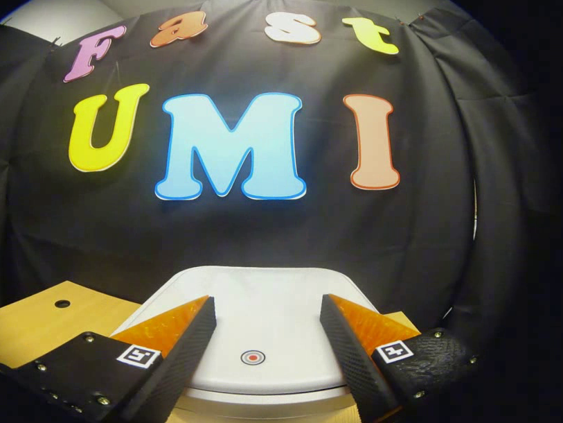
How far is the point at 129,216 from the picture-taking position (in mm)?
470

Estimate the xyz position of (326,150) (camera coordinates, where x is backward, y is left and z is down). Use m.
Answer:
(-0.504, -0.110, -0.164)

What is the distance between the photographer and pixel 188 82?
1.504 feet

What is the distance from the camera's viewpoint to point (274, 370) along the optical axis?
10.5 centimetres

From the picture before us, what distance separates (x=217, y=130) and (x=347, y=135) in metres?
0.317

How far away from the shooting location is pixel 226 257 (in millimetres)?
505

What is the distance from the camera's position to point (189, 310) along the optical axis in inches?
4.94

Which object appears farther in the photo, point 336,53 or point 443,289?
point 443,289

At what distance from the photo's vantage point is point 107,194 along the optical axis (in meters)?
0.457

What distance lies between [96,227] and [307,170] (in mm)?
604

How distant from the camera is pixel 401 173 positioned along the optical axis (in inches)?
21.13

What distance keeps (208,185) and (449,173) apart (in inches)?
27.71

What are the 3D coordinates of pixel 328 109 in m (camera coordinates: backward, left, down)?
(-0.495, -0.123, -0.291)

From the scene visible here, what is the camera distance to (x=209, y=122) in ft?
1.518

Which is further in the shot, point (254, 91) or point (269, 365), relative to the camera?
point (254, 91)

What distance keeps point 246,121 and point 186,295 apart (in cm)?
43.5

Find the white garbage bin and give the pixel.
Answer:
(259, 324)

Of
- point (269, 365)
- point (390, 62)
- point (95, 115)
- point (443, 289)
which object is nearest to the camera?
point (269, 365)
